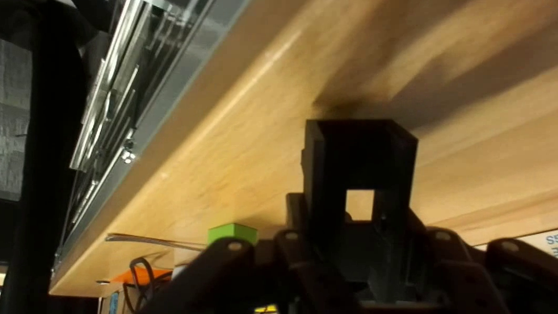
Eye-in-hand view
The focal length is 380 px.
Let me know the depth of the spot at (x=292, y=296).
3.8 inches

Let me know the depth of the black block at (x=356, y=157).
5.6 inches

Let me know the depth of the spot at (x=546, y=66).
5.4 inches

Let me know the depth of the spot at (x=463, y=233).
13.3 inches

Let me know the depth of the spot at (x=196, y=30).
8.8 inches

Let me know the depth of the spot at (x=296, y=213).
5.7 inches

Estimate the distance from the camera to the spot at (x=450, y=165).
8.3 inches

